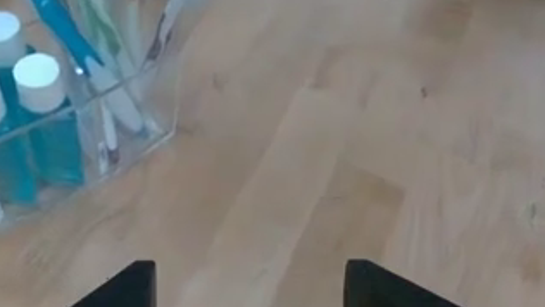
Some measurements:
### Guess how far pixel 2,228 is from the lens. I need it in mm.
approx. 306 millimeters

### Is the camera closer to pixel 319,283 than to pixel 411,306? Return a boolean.
false

### depth check: pixel 438,47 beyond pixel 516,226? Return a boolean.
true

### Can you tell if pixel 490,135 is more than 1000 millimeters away from the camera? Return a boolean.
false

### What's the camera's distance to pixel 487,150 in mm?
approx. 409 millimeters

